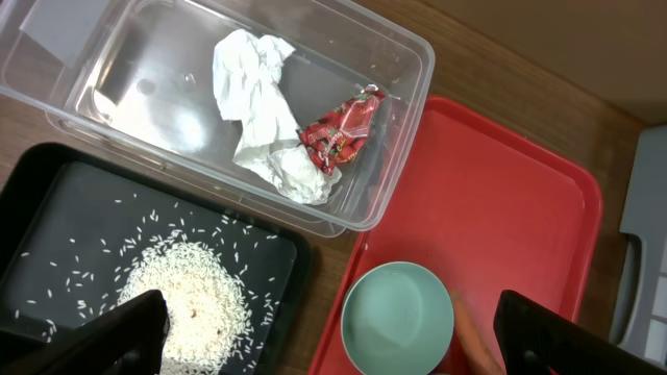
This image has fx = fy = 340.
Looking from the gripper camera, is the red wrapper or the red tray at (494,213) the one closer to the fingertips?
the red wrapper

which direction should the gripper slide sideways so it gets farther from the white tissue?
right

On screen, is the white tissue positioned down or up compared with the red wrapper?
up

